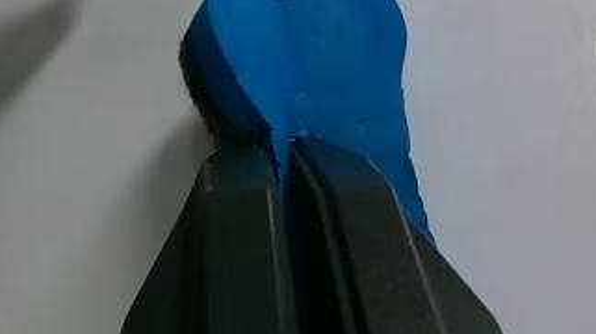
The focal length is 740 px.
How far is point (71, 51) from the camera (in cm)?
13.8
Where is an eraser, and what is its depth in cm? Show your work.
Position in the image: (309, 67)
Endpoints: (211, 126), (403, 100)
Size in pixels = sqrt((403 - 211)**2 + (126 - 100)**2) = 194 px
True size ~ 2.8 cm
Distance = focal length * true size / size in pixels = 740 * 2.8 / 194 = 10.7 cm
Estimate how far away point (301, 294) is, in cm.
7.5
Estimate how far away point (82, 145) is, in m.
0.127
